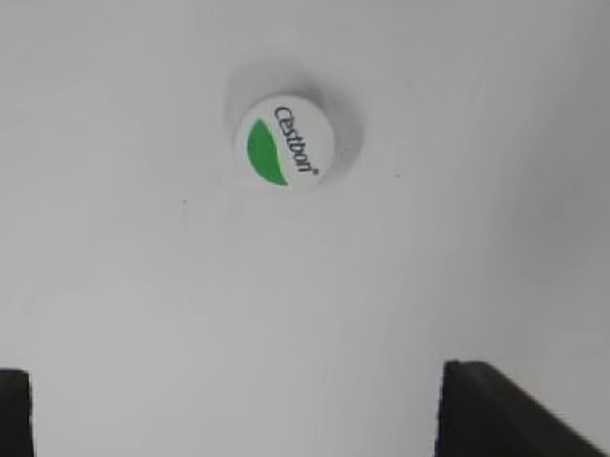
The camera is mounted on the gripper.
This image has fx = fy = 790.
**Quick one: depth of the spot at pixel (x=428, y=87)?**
237 millimeters.

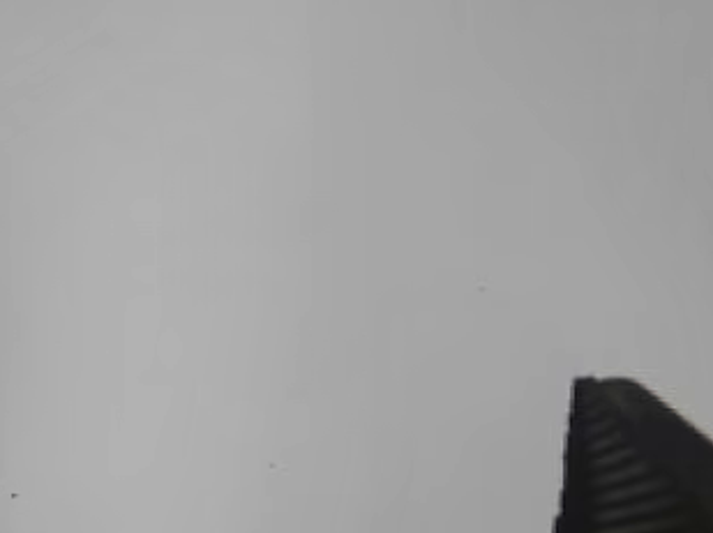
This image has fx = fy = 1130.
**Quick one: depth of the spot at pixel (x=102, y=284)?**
402 millimeters.

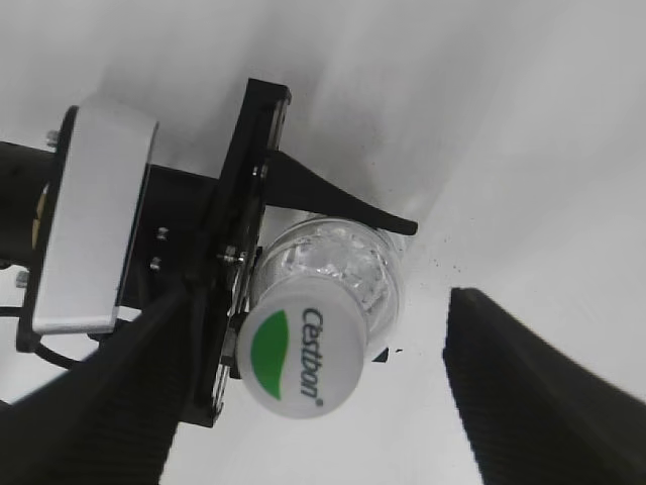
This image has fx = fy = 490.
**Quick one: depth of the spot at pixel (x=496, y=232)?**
272 millimeters.

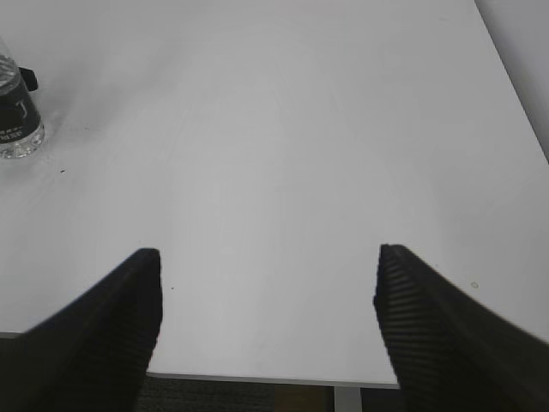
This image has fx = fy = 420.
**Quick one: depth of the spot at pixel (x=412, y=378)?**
99 millimeters.

